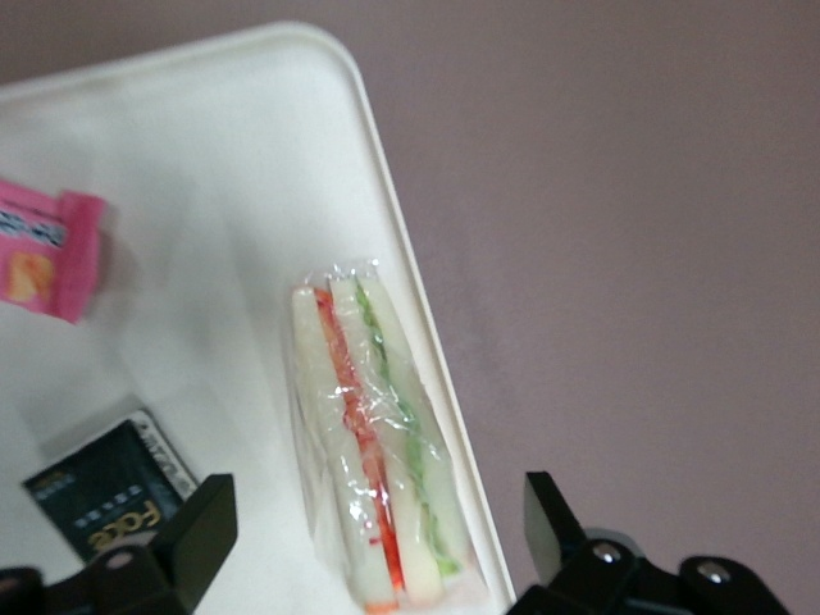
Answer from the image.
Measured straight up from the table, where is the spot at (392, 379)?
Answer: 0.017 m
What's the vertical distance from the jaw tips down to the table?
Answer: 0.111 m
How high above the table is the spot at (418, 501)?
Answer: 0.033 m
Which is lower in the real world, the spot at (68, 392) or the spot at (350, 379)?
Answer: the spot at (68, 392)
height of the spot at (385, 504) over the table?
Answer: 0.036 m
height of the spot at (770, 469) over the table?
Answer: 0.000 m
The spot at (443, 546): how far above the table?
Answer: 0.028 m
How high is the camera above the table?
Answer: 0.263 m
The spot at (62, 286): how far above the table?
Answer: 0.021 m
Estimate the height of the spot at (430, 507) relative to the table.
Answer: 0.026 m
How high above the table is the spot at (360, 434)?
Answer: 0.031 m
